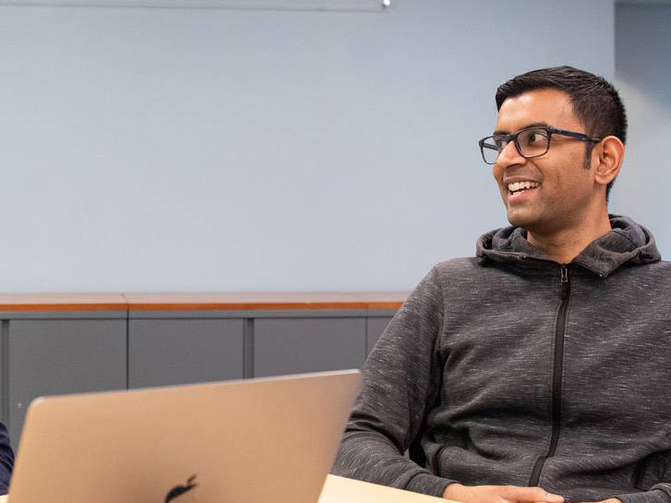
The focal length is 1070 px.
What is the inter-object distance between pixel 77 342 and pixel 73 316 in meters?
0.11

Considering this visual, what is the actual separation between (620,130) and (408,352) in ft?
1.99

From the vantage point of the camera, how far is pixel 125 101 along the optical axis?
4915mm

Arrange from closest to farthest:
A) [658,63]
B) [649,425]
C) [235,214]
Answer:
[649,425] < [235,214] < [658,63]

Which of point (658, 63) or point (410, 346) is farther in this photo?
point (658, 63)

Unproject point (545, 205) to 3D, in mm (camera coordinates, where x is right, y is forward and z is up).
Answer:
(392, 2107, 86)

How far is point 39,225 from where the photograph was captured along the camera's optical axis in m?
4.81

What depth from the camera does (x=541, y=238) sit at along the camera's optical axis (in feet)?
7.17

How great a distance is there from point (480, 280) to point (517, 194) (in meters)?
0.18

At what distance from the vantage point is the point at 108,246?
491 cm

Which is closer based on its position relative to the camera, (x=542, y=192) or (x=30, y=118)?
(x=542, y=192)

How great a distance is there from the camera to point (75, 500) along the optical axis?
0.92 meters

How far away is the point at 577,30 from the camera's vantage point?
18.0 feet

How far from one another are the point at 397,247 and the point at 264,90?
0.99 m

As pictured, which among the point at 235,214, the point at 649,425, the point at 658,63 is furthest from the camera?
the point at 658,63

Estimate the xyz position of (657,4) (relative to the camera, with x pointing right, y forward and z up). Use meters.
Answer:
(2.62, 9.38, 2.03)

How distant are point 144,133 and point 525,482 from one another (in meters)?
3.36

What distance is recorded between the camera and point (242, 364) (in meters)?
4.42

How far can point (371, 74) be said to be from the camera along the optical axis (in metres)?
5.21

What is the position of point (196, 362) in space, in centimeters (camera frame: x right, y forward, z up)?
(-57, 436, -46)

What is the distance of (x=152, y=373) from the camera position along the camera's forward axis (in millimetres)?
4311

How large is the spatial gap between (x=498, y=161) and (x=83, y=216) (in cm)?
306

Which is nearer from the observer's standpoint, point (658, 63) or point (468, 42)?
point (468, 42)
